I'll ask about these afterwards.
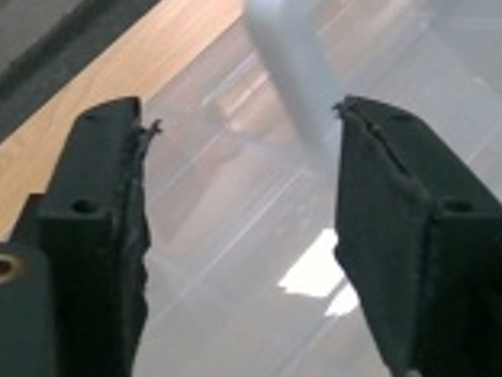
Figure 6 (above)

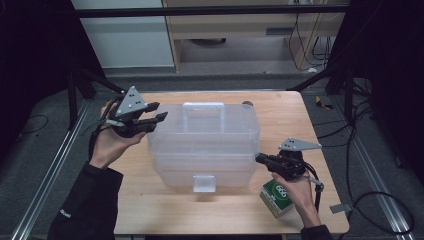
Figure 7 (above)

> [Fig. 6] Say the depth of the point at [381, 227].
92 mm
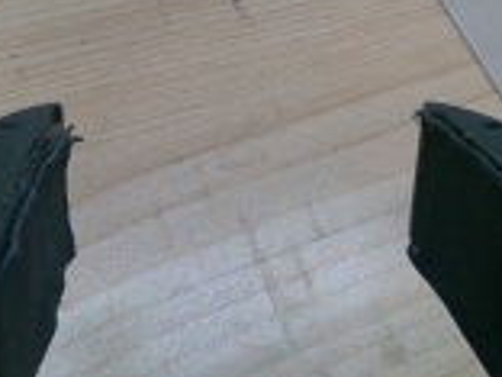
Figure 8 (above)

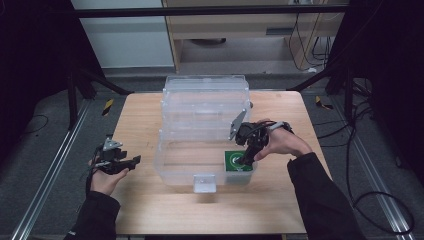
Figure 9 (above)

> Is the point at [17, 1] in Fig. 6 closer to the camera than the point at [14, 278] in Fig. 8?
no
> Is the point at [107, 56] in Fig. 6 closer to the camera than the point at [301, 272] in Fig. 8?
no
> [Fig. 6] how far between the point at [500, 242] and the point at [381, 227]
17 mm
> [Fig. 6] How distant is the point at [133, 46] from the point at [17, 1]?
1242 mm
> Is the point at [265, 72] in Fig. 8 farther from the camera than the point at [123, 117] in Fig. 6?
yes
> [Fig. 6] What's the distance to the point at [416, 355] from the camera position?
84 mm
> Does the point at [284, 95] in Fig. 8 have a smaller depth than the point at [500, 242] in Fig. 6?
no
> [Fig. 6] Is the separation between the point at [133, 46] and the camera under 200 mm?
no
